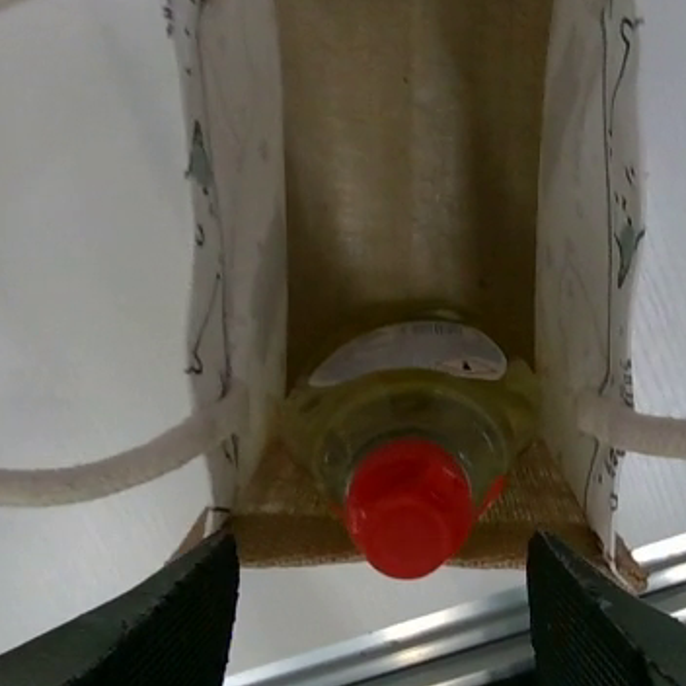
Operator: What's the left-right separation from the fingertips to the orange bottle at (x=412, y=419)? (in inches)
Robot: Laterally, the orange bottle at (x=412, y=419) lies away from the gripper tips by 0.3 inches to the right.
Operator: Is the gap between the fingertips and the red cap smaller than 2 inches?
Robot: Yes
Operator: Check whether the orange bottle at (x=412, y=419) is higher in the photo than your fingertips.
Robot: Yes.
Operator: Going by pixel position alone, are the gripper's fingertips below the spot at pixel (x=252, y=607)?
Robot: No.
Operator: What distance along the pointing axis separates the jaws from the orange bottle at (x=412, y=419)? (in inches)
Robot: For the fingertips to be even with the orange bottle at (x=412, y=419), the arm must advance 2.3 inches.
